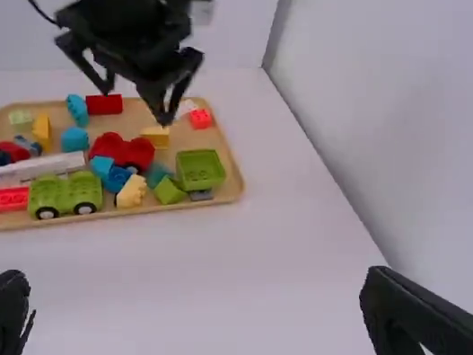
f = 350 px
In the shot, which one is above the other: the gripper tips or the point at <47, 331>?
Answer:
the gripper tips
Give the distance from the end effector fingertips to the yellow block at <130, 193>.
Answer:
40.2 cm
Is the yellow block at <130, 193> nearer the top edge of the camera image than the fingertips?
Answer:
yes
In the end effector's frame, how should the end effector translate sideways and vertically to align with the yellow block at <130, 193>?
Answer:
9.1 cm left, then 18.3 cm down
